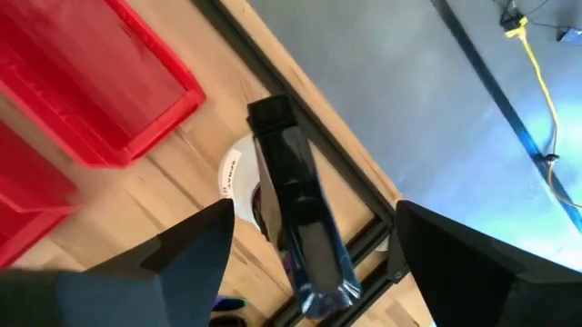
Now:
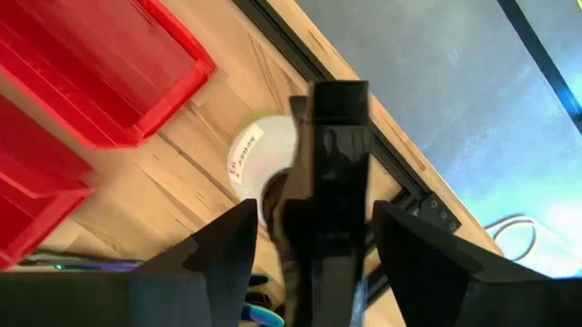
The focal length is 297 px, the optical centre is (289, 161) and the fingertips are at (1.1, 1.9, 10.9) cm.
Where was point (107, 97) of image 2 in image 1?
[100, 120]
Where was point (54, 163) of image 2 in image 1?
[40, 181]
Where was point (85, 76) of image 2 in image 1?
[81, 100]
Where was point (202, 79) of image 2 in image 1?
[192, 107]
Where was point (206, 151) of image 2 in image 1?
[192, 174]
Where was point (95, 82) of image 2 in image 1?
[92, 106]
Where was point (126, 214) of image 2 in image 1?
[106, 235]
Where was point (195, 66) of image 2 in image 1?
[185, 95]
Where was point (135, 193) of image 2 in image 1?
[118, 213]
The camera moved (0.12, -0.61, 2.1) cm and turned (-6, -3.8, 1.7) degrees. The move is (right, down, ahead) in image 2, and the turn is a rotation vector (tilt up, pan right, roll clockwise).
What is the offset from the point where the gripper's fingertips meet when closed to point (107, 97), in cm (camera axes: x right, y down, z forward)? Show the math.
In image 1: (100, 120)
Lens distortion: small
Without the rotation = (100, 120) rotated by (6, 3.8, -1.7) degrees = (122, 95)
Parallax in x = 122 - 107 = 15 px
Pixels from centre = 122 - 289 = -167 px
Depth = (focal length * move right - pixels from centre * move ahead) / parallax = (297 * 0.12 - (-167) * 2.1) / 15 = (35.64 - (-350.7)) / 15 = 386.34 / 15 = 25.8 cm
Right of the camera: about -16.0 cm
Down from the camera: about -5.6 cm
Offset = (right, down, depth) - fingertips = (-16.0, -5.6, 25.8) - (1.1, 1.9, 10.9) = (-17.1, -7.5, 14.9) cm
Between the fingers? no
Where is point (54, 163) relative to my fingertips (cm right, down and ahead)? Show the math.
In image 1: (40, 181)
Lens distortion: small
Without the rotation = (40, 181) rotated by (6, 3.8, -1.7) degrees = (73, 156)
Parallax in x = 73 - 54 = 19 px
Pixels from centre = 73 - 289 = -216 px
Depth = (focal length * move right - pixels from centre * move ahead) / parallax = (297 * 0.12 - (-216) * 2.1) / 19 = (35.64 - (-453.6)) / 19 = 489.24 / 19 = 25.7 cm
Right of the camera: about -20.6 cm
Down from the camera: about 0.2 cm
Offset = (right, down, depth) - fingertips = (-20.6, 0.2, 25.7) - (1.1, 1.9, 10.9) = (-21.7, -1.7, 14.8) cm
Between the fingers? no
